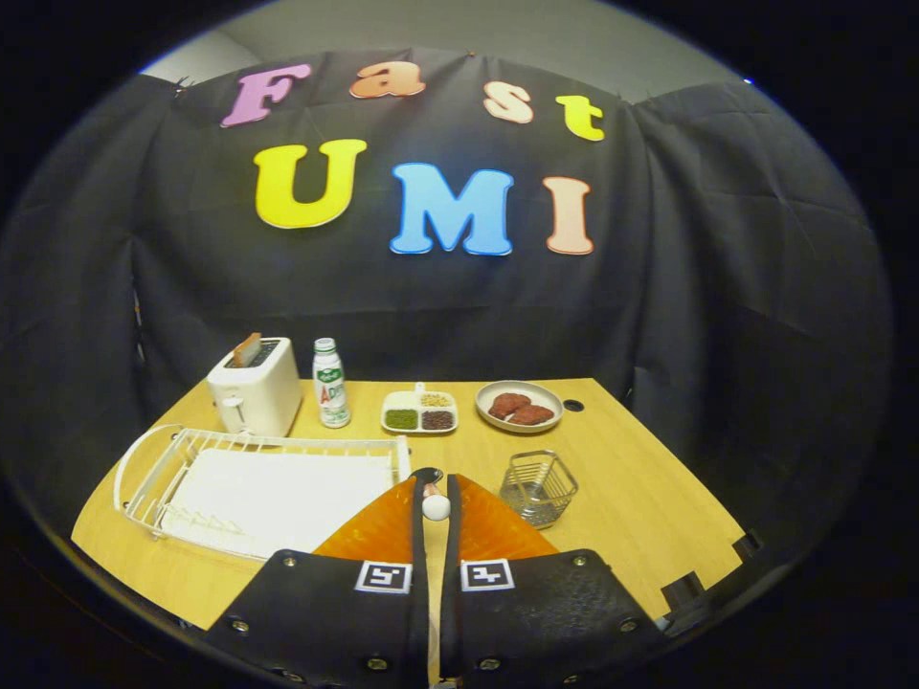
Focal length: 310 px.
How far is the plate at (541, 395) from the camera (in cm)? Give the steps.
Actual span ≈ 19.2 cm
Edges: (476, 398), (561, 415)
Span in pixels = √((561 − 476)² + (415 − 398)²) = 87 px
Depth = focal length × actual span / span in pixels = 310 × 19.2 / 87 = 68.4 cm
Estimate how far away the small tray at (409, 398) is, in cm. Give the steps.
Actual span ≈ 15.7 cm
Edges: (382, 407), (457, 407)
Span in pixels = 457 − 382 = 75 px
Depth = focal length × actual span / span in pixels = 310 × 15.7 / 75 = 64.9 cm
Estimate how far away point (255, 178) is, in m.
0.643
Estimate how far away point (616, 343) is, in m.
0.996
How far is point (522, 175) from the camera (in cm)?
79.5
